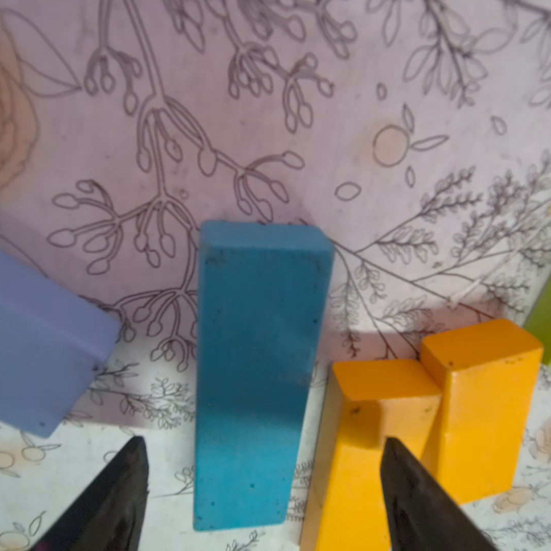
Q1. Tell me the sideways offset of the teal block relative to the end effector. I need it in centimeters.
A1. Left by 0.3 centimeters.

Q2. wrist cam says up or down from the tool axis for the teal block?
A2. Up.

